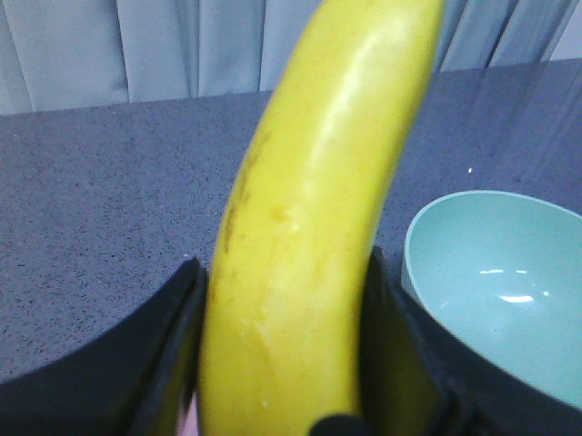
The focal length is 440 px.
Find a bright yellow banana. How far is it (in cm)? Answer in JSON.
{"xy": [309, 228], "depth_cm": 9.6}
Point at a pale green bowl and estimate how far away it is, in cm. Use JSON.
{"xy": [496, 282], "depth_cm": 40.2}
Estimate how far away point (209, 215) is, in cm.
46.1
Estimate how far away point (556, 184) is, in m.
0.583
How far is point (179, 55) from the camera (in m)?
0.596
